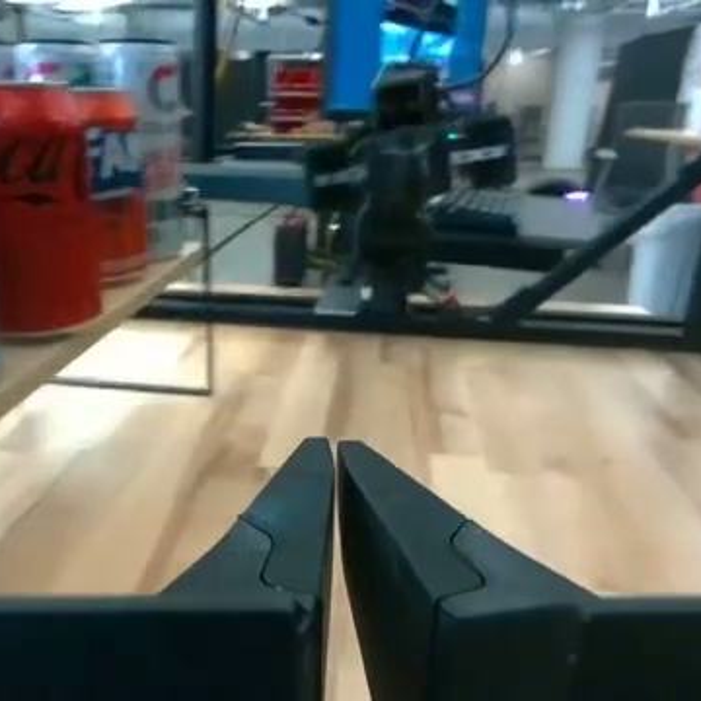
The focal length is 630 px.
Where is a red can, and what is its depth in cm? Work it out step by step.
Position in the image: (22, 115)
Edges: (18, 84), (53, 333)
Span in the image = sqrt((53 - 18)**2 + (333 - 84)**2) = 251 px
Actual span ~ 11.5 cm
Depth = focal length * actual span / span in the image = 630 * 11.5 / 251 = 28.9 cm
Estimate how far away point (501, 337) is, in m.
0.750
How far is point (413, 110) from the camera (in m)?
0.570
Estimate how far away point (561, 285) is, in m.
0.716
